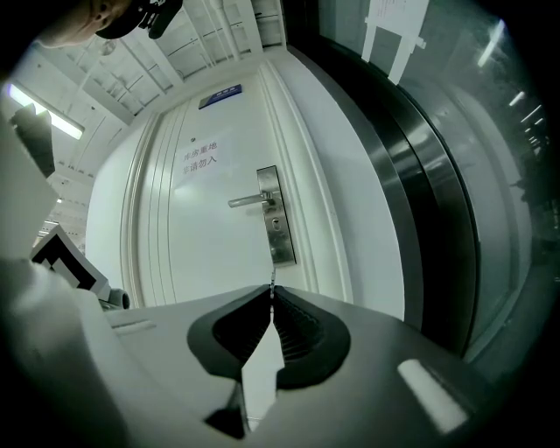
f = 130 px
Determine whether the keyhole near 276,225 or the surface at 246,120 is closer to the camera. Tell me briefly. The keyhole near 276,225, I think.
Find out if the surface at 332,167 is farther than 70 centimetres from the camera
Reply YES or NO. NO
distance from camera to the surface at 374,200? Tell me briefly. About 35.2 centimetres.
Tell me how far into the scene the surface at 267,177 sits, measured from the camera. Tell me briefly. About 43.3 centimetres.
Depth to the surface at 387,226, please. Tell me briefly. 33.4 centimetres from the camera.
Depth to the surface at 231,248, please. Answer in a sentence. It's roughly 41.9 centimetres from the lens.
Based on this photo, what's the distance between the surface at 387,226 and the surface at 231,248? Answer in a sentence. My estimate is 49.7 centimetres.
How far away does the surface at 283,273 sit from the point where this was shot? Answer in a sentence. I'd say 38.4 centimetres.
